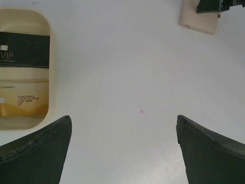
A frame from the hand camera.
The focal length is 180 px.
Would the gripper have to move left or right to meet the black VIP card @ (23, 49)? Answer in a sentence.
To reach the black VIP card @ (23, 49), the hand has to go left.
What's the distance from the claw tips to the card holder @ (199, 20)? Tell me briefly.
Distance from the fingertips to the card holder @ (199, 20): 0.321 metres.
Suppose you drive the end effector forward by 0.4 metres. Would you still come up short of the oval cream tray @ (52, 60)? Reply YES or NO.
NO
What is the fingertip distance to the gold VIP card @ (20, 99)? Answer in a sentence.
Measured from the fingertips, the gold VIP card @ (20, 99) is 0.226 metres away.
